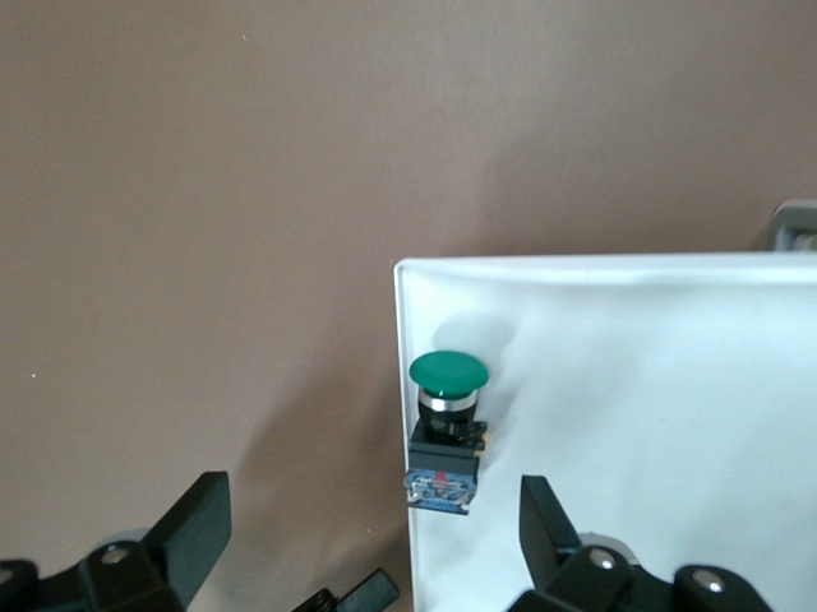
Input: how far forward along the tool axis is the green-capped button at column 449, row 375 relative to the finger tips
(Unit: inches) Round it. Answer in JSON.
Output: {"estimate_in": 3}
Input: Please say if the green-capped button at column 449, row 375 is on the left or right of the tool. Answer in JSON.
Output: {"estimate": "right"}
